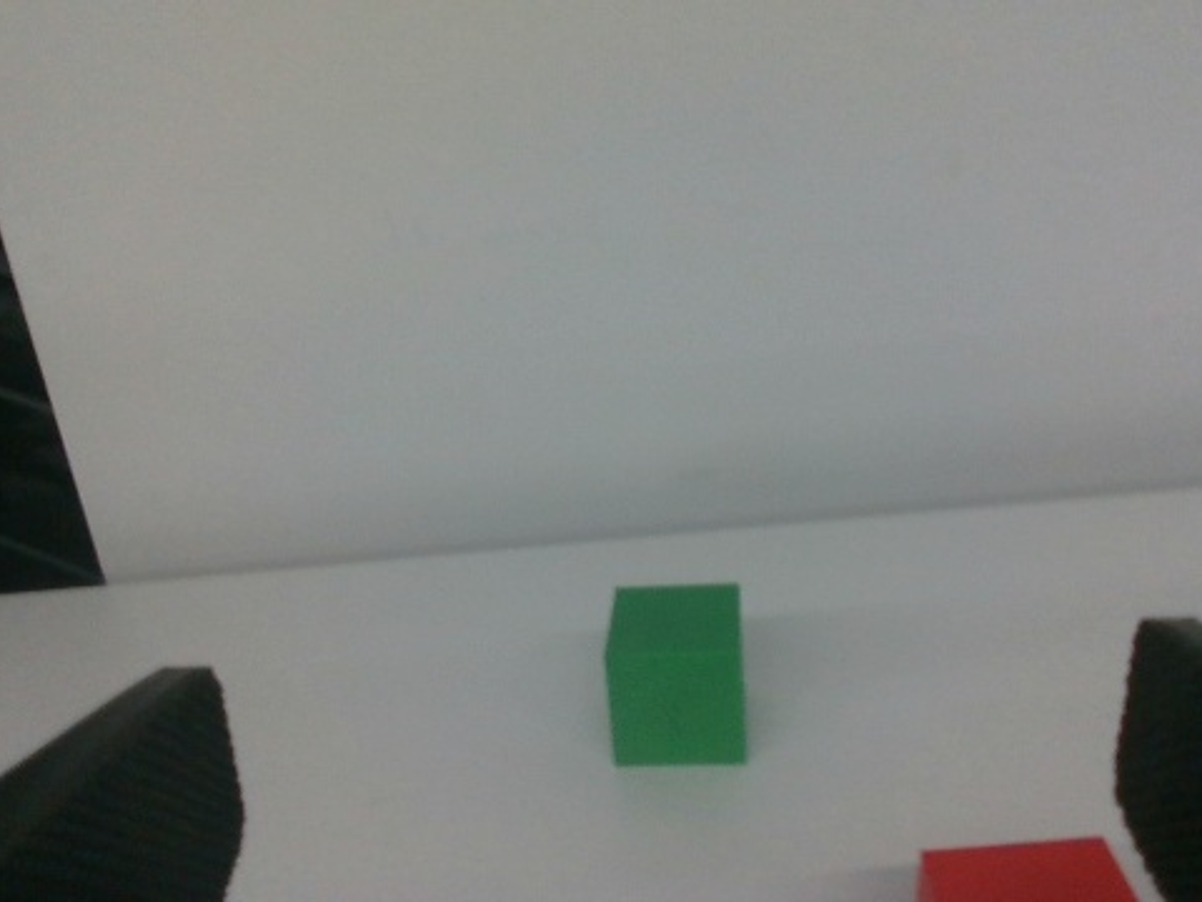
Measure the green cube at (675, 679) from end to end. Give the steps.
Real size ≈ 6.5 cm
Opposite edges: (672, 588), (678, 763)
Size in the image = √((678 - 672)² + (763 - 588)²) = 175 px
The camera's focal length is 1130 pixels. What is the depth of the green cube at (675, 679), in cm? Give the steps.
Depth = focal length · real size / size in the image = 1130 · 6.5 / 175 = 42.0 cm
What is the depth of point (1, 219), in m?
0.576
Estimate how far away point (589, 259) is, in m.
0.592
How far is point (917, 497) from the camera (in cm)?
66.4
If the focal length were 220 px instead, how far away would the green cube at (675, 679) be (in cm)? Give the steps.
Depth = focal length · real size / size in the image = 220 · 6.5 / 175 = 8.2 cm
